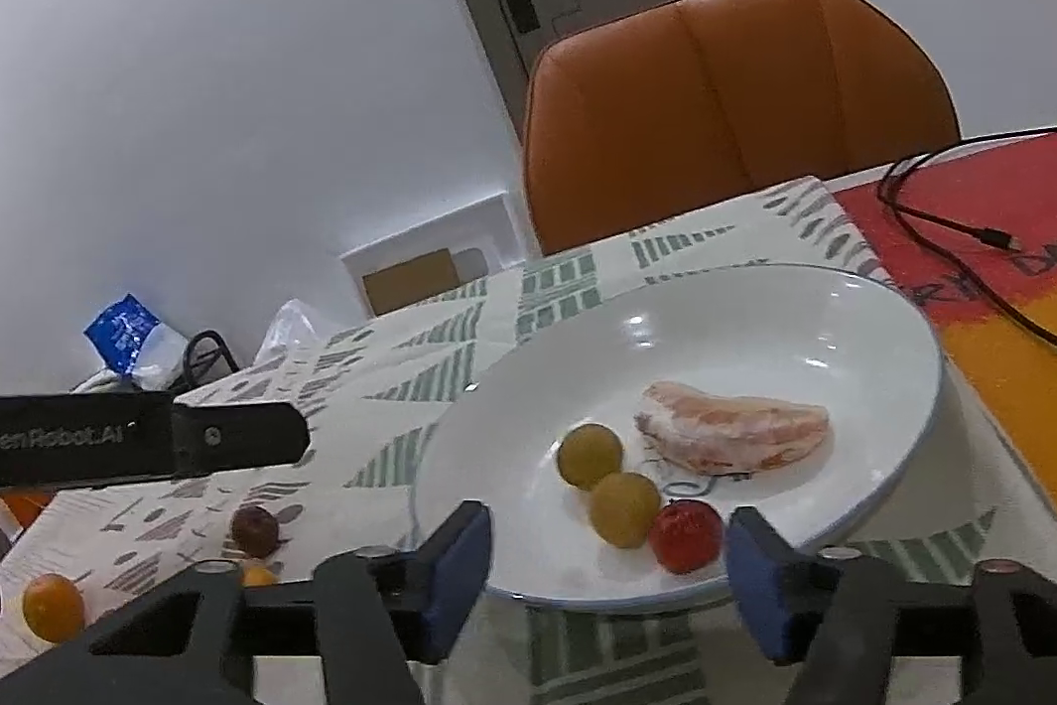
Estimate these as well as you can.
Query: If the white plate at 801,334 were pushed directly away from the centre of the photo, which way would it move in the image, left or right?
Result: right
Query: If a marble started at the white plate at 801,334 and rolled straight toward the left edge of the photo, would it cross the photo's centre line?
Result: yes
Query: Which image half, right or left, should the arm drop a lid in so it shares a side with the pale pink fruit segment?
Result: right
